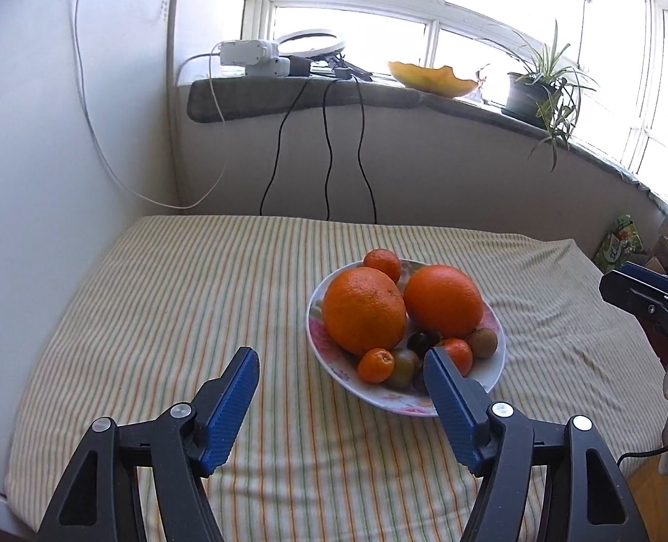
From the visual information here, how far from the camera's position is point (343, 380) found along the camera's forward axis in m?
0.193

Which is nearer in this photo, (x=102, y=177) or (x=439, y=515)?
(x=439, y=515)

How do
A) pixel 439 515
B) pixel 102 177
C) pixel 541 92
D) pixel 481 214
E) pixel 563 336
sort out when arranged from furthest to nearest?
pixel 481 214 > pixel 541 92 > pixel 102 177 > pixel 563 336 > pixel 439 515

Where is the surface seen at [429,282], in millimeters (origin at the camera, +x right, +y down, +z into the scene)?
(81, 10, 244)

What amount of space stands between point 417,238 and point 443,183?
213mm

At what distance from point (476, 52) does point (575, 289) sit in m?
1.170

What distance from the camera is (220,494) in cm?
14.3

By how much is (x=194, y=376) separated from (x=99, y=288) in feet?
0.626

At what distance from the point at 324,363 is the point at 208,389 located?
126mm

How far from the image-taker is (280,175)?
1.697ft

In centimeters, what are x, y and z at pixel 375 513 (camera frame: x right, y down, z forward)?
(2.6, 16.0, 14.4)

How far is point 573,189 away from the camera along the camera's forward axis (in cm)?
54.7

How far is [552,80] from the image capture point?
401 mm

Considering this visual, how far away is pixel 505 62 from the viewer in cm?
92.0

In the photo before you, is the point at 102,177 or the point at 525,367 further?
the point at 102,177

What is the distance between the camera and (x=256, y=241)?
1.212ft

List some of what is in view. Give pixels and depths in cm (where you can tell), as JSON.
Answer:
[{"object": "flowered white plate", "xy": [489, 373], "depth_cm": 20.6}, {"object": "brown kiwi-like fruit", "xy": [483, 342], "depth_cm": 21.8}, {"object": "white wall", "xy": [35, 147]}, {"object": "striped cloth", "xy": [179, 301], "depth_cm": 27.9}]

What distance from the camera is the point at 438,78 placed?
423mm
